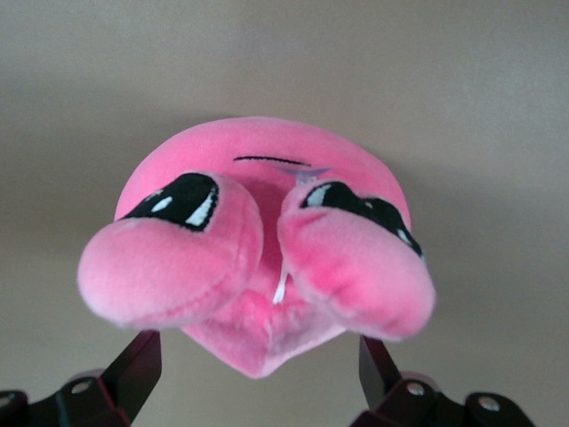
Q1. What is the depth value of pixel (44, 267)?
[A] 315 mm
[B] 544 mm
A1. [A]

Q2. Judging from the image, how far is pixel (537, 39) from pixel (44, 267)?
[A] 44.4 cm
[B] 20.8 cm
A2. [A]

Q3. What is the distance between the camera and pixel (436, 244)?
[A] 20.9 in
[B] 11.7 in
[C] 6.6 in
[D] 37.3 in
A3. [B]

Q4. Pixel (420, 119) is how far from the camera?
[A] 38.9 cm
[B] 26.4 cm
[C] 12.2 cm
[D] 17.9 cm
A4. [B]

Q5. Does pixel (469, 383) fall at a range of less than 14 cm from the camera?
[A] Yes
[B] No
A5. [B]

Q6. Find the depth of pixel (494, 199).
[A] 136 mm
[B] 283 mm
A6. [B]

